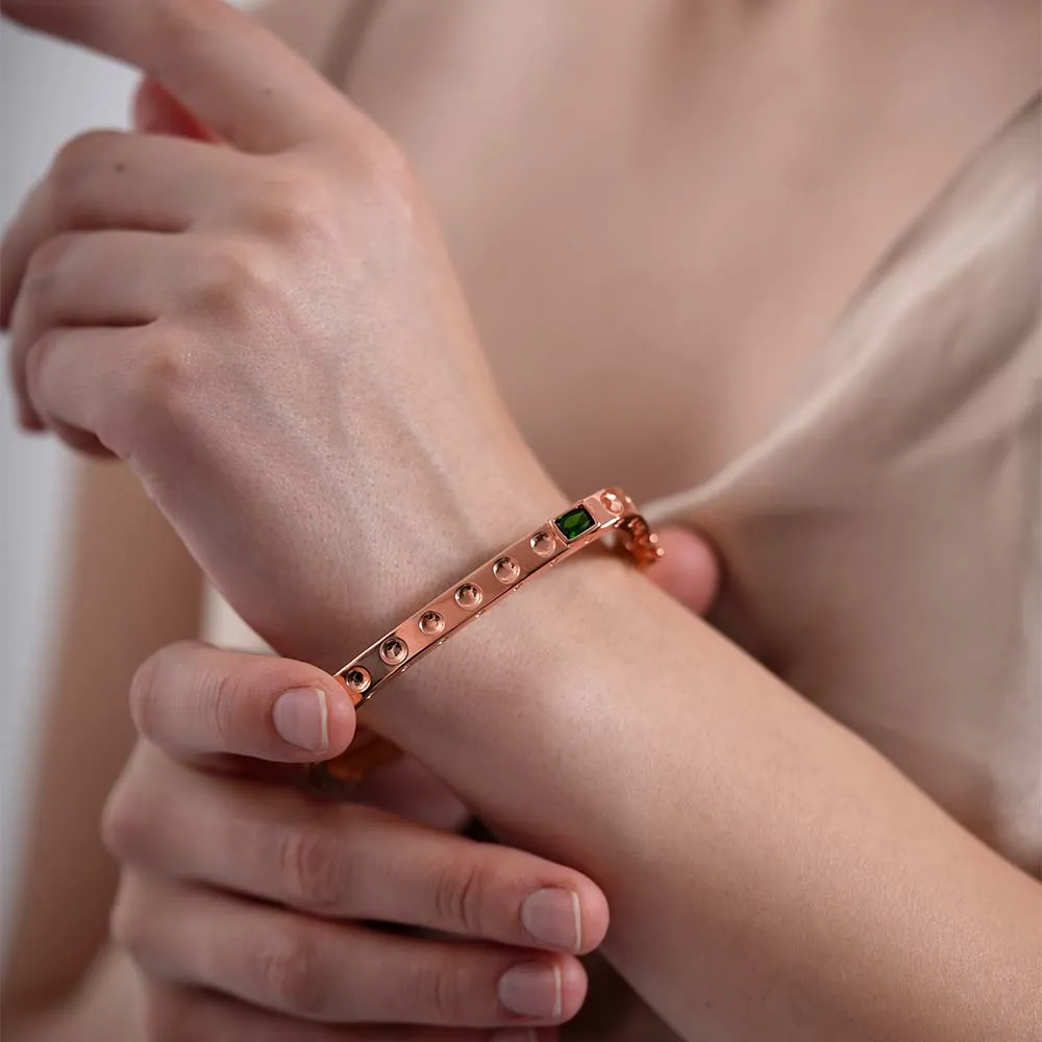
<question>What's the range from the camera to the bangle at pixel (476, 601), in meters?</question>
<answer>0.227 meters</answer>
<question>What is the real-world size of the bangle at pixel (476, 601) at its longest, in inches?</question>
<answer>2.6 inches</answer>
